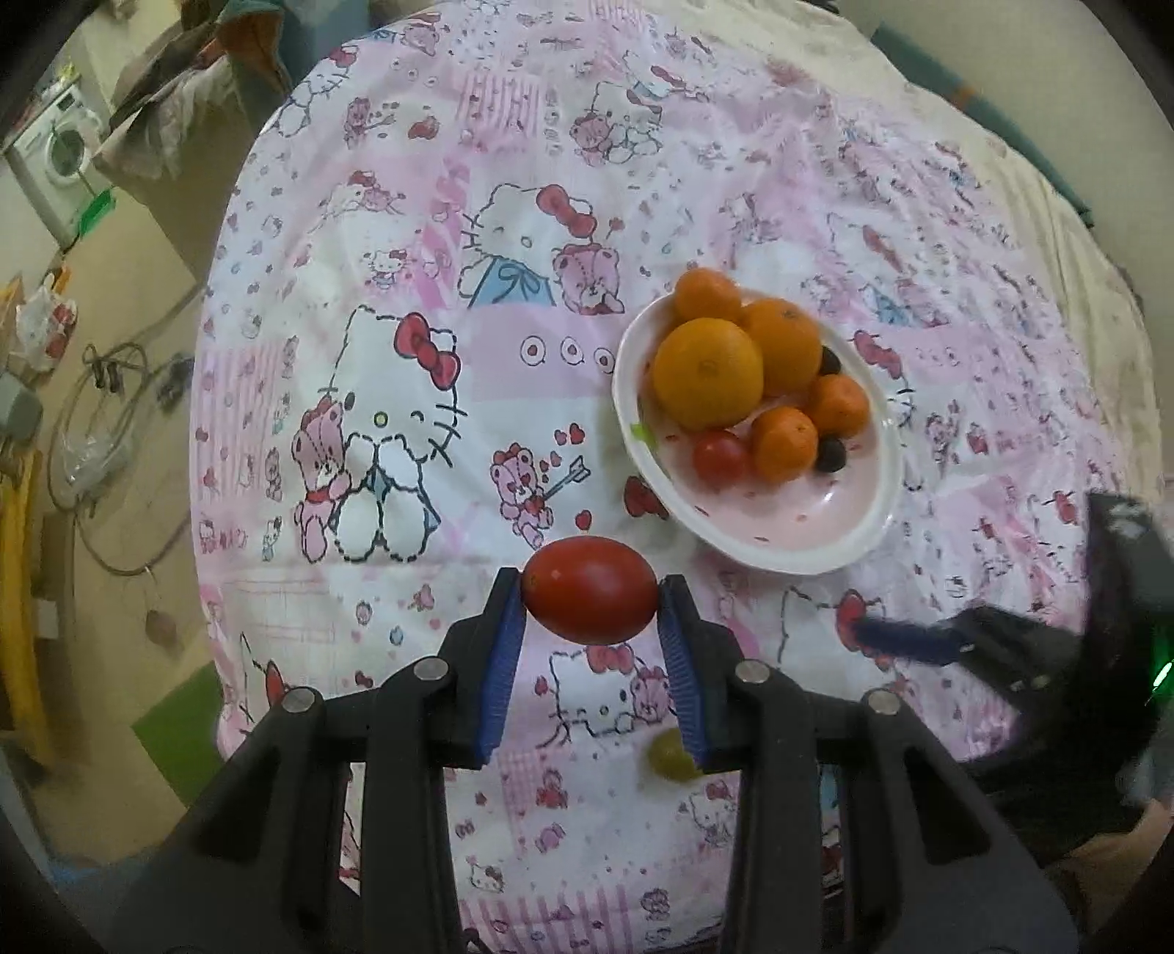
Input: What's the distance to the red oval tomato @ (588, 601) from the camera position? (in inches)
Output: ~4.3in
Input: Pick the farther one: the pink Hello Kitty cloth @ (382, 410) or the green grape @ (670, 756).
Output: The pink Hello Kitty cloth
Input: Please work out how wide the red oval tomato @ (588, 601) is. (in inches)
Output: ~1.4in
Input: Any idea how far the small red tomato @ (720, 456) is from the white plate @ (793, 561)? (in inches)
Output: ~2.7in
